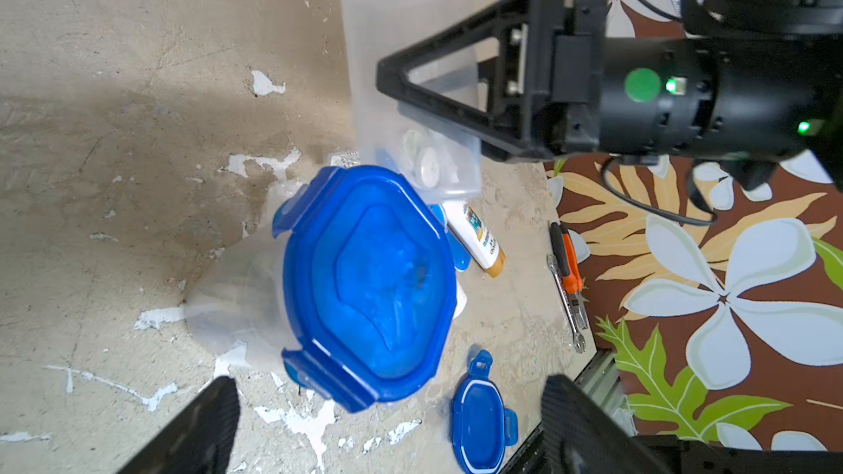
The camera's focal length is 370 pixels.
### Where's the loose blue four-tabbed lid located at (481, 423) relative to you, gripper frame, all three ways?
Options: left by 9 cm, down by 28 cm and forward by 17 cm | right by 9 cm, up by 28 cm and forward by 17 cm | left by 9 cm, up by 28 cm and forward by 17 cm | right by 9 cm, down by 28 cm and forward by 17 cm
right by 9 cm, down by 28 cm and forward by 17 cm

